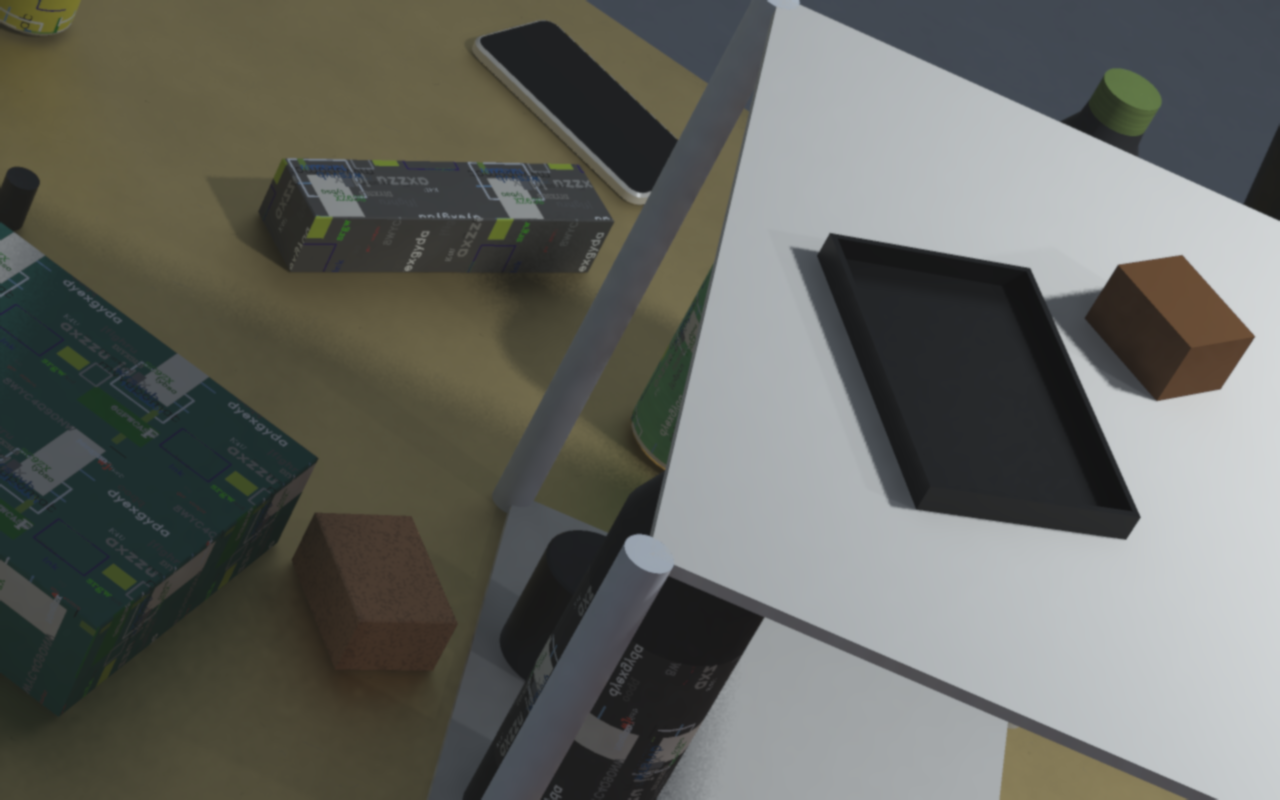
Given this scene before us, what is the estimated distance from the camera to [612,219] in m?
2.172

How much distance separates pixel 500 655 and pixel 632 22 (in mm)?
2298

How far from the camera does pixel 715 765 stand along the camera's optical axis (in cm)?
193.4

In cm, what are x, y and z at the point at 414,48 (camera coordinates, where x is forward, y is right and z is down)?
(228.7, -12.5, -19.5)

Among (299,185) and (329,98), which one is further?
(329,98)

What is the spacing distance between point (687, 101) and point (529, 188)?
222 millimetres

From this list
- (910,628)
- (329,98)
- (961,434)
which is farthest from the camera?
(329,98)

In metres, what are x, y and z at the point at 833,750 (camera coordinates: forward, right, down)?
(1.977, 0.093, 0.168)

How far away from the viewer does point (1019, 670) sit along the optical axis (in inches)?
60.92

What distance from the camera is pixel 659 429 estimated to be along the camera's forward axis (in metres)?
2.082

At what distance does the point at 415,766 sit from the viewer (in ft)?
6.102

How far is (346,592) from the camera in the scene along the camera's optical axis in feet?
6.164

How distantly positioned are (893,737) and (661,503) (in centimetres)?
49.8

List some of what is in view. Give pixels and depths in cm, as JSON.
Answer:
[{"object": "phone", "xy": [580, 105], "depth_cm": 229.6}, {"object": "cylinder", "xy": [17, 196], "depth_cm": 201.2}]

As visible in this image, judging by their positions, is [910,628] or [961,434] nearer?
[910,628]

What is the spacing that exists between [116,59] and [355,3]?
0.588ft

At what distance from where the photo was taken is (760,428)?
159.4cm

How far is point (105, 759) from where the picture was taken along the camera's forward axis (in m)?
1.785
